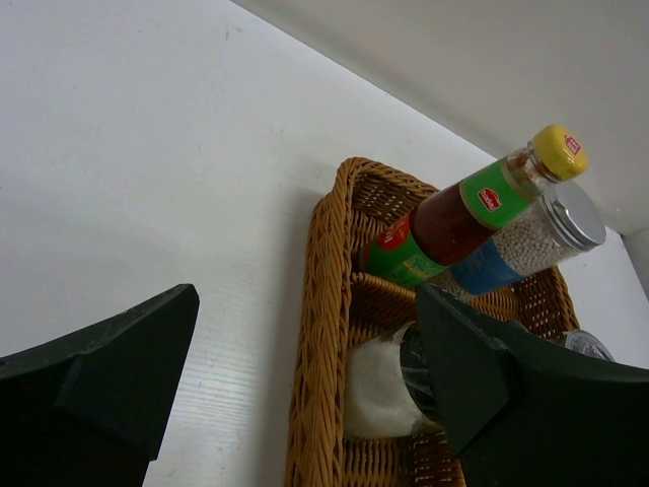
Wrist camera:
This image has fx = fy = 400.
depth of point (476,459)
It's roughly 0.092 meters from the lens.

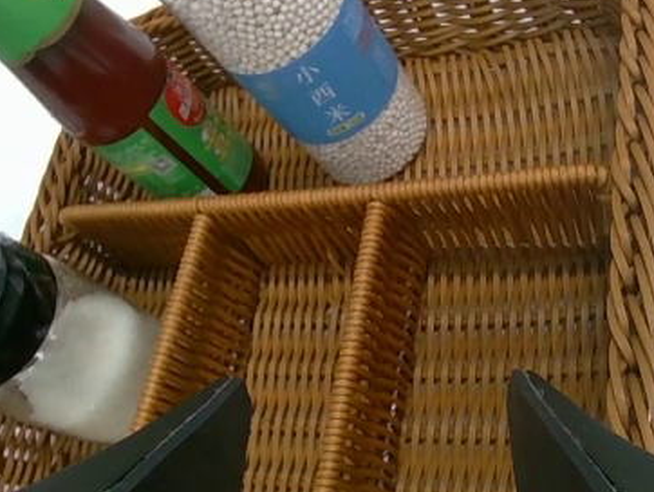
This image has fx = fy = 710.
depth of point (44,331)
It's roughly 0.268 meters from the lens.

